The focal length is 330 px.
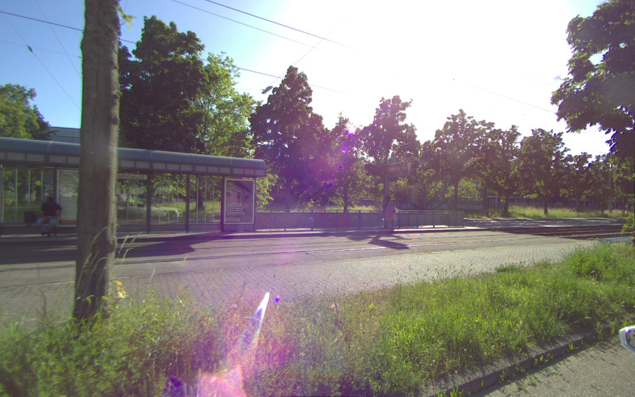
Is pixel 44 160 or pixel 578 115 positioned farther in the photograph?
pixel 44 160

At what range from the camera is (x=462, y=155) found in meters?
39.3

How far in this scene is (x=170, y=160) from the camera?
37.4 ft

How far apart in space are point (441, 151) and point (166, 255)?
37.7 metres

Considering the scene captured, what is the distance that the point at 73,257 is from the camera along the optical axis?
752 centimetres

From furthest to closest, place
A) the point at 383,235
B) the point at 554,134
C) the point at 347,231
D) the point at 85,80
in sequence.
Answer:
the point at 554,134, the point at 347,231, the point at 383,235, the point at 85,80

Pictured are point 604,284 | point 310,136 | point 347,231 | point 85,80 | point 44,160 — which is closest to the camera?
point 85,80

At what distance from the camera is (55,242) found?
944cm

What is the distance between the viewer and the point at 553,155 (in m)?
51.0

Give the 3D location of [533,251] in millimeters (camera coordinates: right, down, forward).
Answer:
(6136, 1406, 9369)

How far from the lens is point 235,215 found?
1392 centimetres

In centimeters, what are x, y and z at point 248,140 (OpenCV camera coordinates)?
(-710, -572, 3225)

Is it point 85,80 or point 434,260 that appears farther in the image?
point 434,260

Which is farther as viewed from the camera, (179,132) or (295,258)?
(179,132)

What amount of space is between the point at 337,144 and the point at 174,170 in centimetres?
2327

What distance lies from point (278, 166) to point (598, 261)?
80.5 feet

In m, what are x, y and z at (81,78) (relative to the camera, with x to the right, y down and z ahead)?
(-1.70, -0.84, 2.32)

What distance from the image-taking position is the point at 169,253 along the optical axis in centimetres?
827

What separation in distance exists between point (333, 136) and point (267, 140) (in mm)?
9316

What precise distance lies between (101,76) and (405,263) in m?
6.17

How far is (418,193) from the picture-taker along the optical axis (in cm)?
4726

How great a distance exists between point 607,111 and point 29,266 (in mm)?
12967

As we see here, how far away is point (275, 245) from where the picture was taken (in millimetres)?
10009
